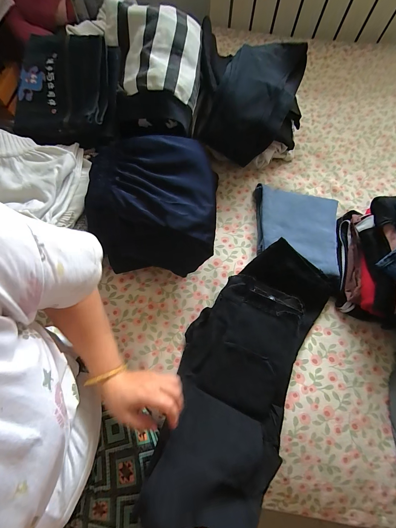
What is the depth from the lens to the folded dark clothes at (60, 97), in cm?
53.1
